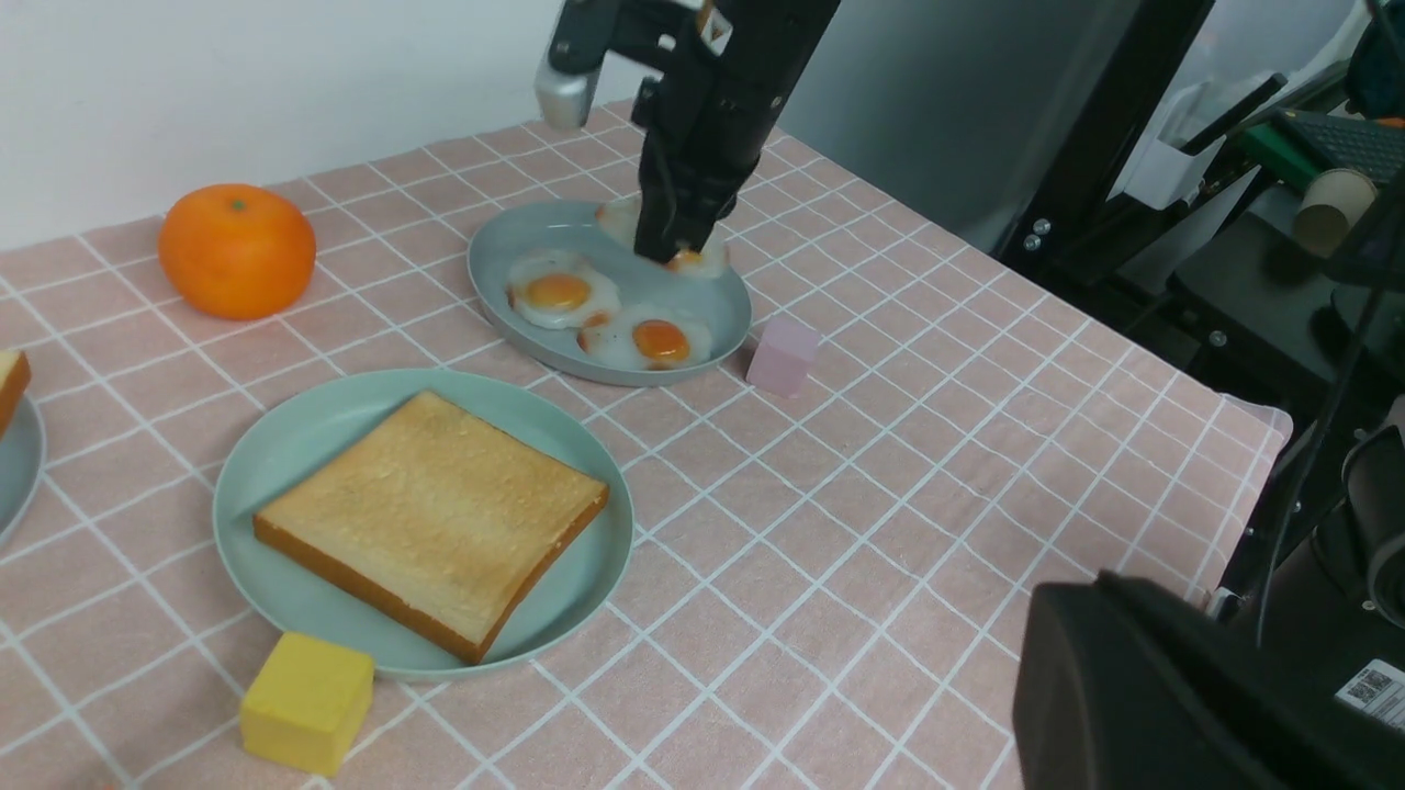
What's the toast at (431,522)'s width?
116 millimeters.
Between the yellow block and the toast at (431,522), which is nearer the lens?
The yellow block.
